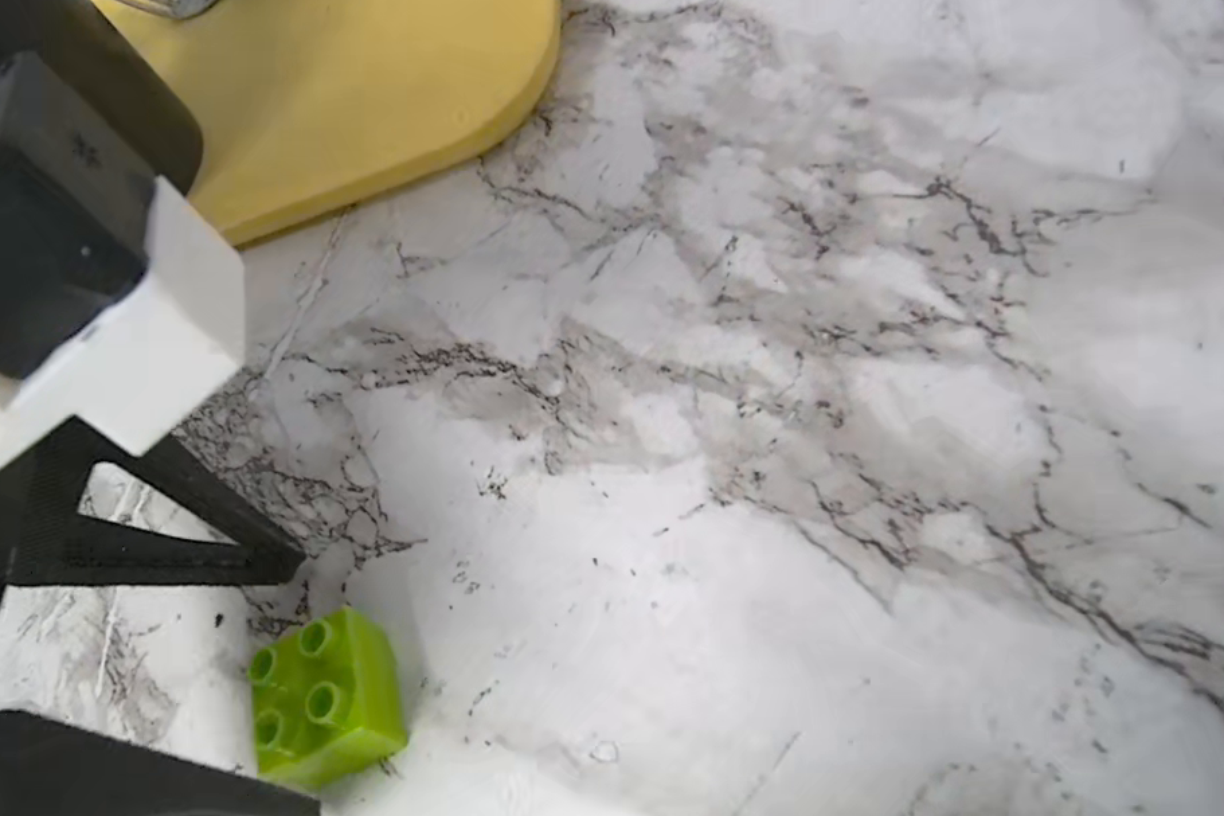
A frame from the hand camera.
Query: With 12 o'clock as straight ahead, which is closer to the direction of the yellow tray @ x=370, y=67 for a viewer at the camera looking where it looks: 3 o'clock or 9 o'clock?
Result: 9 o'clock
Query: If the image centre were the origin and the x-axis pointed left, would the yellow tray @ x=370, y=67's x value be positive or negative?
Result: positive
